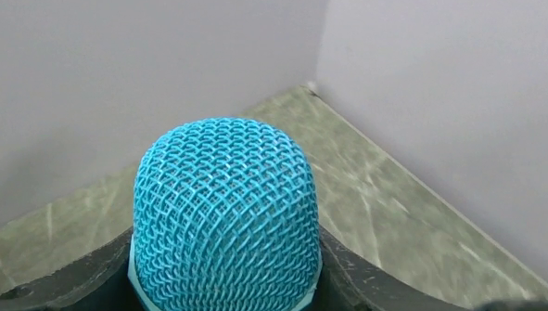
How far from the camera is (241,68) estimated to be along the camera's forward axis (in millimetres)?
650

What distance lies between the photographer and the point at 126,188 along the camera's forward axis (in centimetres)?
58.1

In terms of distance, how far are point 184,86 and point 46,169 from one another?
8.78 inches

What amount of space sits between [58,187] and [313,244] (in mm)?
556

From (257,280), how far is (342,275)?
2.2 cm

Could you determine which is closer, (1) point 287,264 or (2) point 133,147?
(1) point 287,264

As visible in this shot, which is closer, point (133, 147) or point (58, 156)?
point (58, 156)

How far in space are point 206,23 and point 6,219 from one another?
386 millimetres

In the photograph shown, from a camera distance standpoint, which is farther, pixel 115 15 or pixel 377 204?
pixel 377 204

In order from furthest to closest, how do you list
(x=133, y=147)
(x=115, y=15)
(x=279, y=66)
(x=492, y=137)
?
1. (x=279, y=66)
2. (x=133, y=147)
3. (x=492, y=137)
4. (x=115, y=15)

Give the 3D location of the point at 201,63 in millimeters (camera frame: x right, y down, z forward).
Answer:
(-107, -134, 589)

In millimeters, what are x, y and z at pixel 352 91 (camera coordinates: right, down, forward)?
(139, -113, 727)

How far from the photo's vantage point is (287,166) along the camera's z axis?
8.8 centimetres

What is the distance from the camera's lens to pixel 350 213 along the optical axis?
0.589 metres

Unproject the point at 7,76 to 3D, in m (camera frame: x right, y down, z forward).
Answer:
(-0.290, -0.086, 0.422)

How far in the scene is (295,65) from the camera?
736 mm

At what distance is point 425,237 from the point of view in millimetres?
571

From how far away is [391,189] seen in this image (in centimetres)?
62.4

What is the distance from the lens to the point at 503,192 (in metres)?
0.572

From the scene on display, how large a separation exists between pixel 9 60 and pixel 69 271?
423 millimetres

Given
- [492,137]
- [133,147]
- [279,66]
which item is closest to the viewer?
[492,137]

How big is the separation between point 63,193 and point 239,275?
1.878 feet

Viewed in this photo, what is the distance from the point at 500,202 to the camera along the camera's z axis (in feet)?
1.914
